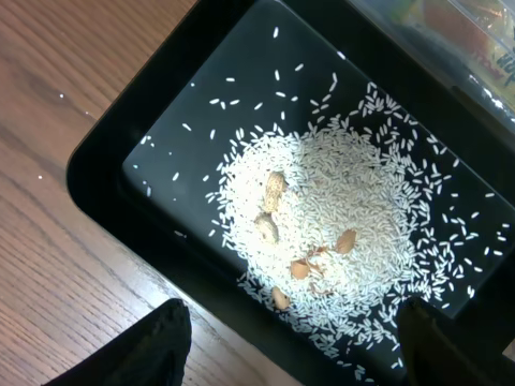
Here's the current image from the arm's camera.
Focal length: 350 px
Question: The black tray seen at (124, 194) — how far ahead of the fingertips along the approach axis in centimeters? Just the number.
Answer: 13.9

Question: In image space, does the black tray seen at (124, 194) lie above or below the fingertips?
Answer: above

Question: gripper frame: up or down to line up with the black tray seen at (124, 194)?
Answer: down

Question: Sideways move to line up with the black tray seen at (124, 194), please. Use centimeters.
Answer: 11.2 left

